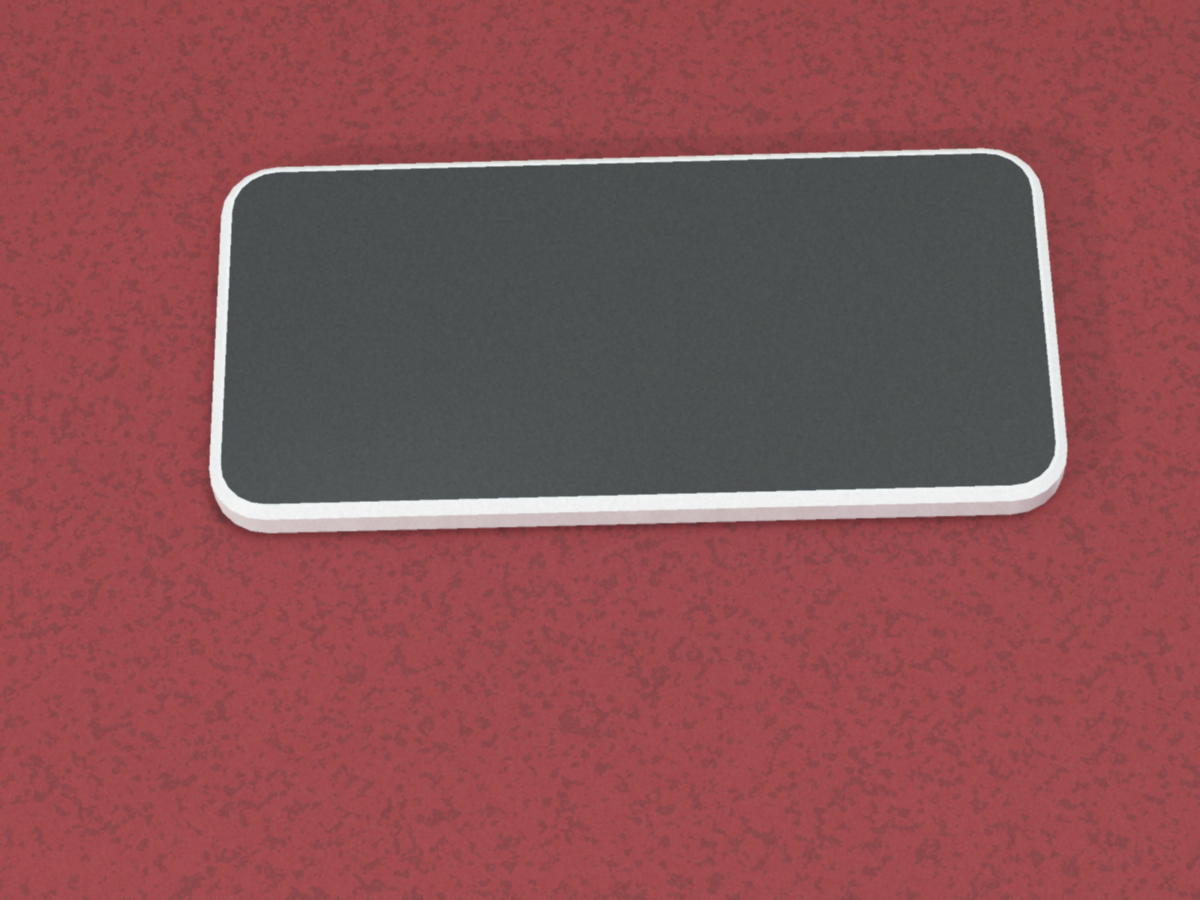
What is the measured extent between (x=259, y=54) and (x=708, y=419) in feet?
0.372

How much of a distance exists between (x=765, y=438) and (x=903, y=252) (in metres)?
0.043

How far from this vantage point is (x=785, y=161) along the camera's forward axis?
1.783 ft

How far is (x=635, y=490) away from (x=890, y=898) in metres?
0.079

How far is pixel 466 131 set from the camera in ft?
1.830

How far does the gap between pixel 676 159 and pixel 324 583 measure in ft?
0.319

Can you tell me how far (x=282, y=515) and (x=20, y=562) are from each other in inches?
1.77

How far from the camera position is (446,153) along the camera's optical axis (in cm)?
55.6

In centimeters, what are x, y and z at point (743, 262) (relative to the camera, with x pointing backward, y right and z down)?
(-53.4, 2.4, -3.2)

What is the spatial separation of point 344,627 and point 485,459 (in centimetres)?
3.6

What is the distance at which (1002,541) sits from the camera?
1.698ft

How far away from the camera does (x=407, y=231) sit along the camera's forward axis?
53.9 centimetres

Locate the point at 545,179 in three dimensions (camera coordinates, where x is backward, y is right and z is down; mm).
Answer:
(-543, -9, -47)

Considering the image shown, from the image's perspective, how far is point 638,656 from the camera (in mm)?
510

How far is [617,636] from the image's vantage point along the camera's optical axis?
0.511 m

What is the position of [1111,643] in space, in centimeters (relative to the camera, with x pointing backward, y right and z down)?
(-50.9, 8.3, 3.1)

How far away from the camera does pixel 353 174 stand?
0.544 m

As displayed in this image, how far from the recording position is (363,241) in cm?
53.8
